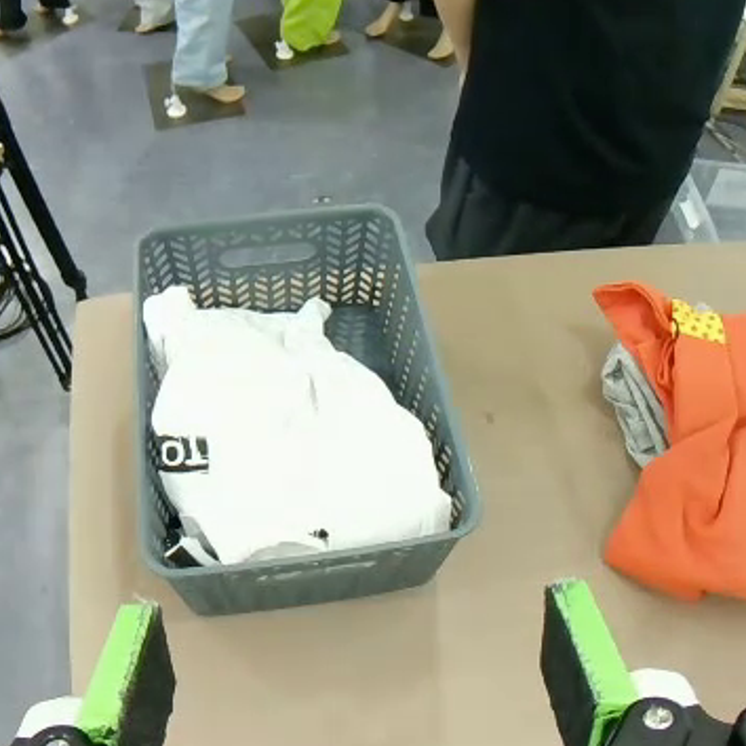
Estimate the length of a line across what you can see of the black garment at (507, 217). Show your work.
Actual size ≈ 26.8 cm
Opposite edges: (442, 203), (625, 244)
Size in the image = √((625 − 442)² + (244 − 203)²) = 188 px
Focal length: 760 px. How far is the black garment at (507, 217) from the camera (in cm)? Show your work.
Distance = focal length × actual size / size in the image = 760 × 26.8 / 188 = 108.3 cm
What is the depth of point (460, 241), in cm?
107.5
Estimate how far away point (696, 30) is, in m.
0.753
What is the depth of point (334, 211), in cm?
63.5
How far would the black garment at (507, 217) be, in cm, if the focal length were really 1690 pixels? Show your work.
Distance = focal length × actual size / size in the image = 1690 × 26.8 / 188 = 240.9 cm
